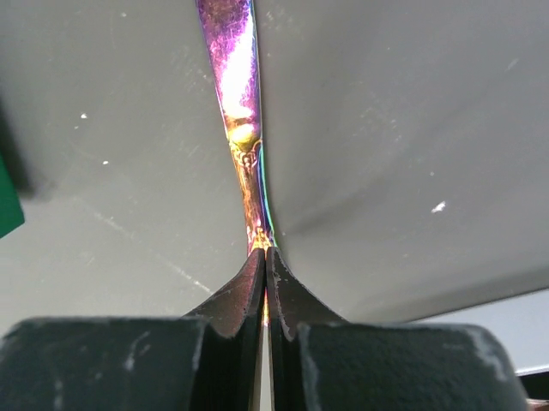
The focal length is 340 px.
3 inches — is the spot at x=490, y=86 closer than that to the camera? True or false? false
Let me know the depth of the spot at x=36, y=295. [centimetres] approximately 20.2 centimetres
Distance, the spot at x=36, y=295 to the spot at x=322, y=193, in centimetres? approximately 18.4 centimetres
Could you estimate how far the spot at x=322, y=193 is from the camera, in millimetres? approximately 147 millimetres
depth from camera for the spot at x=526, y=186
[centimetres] approximately 13.6 centimetres
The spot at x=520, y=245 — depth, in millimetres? approximately 151 millimetres
